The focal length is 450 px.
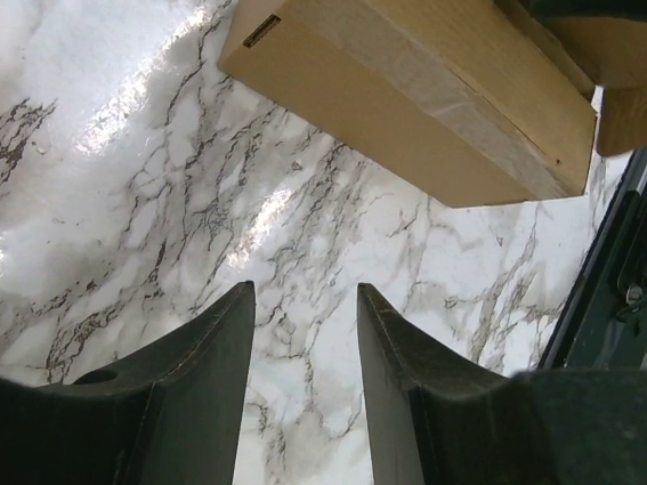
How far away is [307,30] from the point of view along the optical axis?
0.567 feet

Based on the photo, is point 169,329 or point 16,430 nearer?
point 16,430

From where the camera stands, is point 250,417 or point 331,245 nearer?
point 250,417

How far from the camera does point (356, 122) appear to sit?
234 millimetres

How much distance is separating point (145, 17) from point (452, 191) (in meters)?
0.20

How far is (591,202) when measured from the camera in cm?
41.5

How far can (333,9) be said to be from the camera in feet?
0.52

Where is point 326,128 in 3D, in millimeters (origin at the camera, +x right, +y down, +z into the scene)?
(2, -64, 252)

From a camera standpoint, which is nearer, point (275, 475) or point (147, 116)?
point (147, 116)

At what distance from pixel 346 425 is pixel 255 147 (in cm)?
17.3

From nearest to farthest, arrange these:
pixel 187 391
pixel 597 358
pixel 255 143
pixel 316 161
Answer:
pixel 187 391 < pixel 255 143 < pixel 316 161 < pixel 597 358

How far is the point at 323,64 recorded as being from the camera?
0.630 ft

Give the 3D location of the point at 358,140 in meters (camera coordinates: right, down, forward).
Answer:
(0.020, -0.058, 0.254)

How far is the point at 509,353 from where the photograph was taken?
1.169 feet

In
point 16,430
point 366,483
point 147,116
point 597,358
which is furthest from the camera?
point 597,358

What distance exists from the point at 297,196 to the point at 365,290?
4.84 inches

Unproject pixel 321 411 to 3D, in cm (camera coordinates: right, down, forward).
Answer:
(-0.1, 9.9, 26.3)

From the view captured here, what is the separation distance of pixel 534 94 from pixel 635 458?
0.690 feet

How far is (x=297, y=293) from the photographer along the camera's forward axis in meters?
0.25

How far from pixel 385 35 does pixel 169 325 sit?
6.30 inches

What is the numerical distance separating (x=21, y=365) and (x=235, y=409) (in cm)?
12.5

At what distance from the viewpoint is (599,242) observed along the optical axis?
1.394 feet

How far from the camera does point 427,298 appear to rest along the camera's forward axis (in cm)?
30.5
